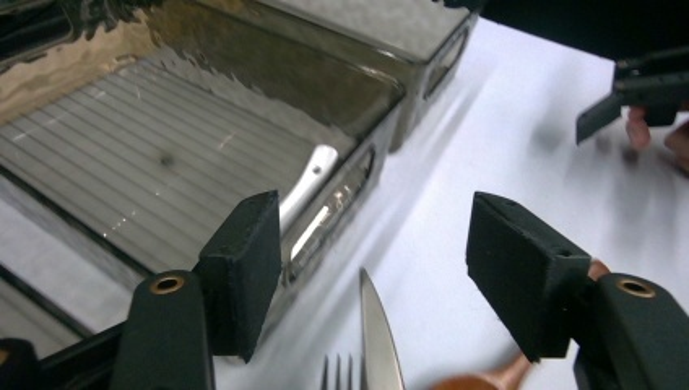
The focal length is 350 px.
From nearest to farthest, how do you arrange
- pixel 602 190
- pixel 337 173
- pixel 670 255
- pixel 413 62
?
1. pixel 337 173
2. pixel 413 62
3. pixel 670 255
4. pixel 602 190

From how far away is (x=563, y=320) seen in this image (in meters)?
0.07

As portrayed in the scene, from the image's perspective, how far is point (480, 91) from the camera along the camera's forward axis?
0.34m

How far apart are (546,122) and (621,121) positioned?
0.268 feet

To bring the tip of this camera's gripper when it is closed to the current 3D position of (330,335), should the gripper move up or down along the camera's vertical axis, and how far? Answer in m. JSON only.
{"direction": "down", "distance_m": 0.066}

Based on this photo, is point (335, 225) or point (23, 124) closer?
point (335, 225)

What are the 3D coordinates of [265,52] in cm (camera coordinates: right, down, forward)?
(-5.3, -9.5, 23.4)

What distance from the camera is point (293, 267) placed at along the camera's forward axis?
0.530 feet

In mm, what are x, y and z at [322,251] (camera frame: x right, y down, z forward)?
(-12, 31, 198)

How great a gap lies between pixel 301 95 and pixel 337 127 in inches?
1.33

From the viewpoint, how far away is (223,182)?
23.4 centimetres

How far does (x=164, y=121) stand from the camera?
26.4 centimetres

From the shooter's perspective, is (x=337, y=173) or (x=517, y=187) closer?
(x=337, y=173)

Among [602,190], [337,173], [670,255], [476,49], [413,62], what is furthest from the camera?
[476,49]

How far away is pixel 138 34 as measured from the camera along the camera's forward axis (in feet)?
1.00

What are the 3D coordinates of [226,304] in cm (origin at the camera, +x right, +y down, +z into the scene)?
(-2.2, 2.1, 6.6)

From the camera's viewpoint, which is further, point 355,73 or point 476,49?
point 476,49

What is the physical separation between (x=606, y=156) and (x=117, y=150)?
386mm

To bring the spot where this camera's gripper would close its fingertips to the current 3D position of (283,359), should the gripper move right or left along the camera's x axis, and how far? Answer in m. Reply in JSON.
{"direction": "left", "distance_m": 0.040}

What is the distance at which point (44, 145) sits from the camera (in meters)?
0.24

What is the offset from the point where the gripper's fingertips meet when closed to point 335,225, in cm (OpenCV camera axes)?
(-1.5, 0.9, 7.9)

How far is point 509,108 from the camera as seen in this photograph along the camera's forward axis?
12.83 inches

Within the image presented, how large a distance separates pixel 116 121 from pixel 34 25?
0.268 ft

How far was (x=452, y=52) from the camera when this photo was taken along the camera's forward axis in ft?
0.93

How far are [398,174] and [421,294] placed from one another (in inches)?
3.60

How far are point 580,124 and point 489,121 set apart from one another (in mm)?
71

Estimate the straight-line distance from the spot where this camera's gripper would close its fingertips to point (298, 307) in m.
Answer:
0.10
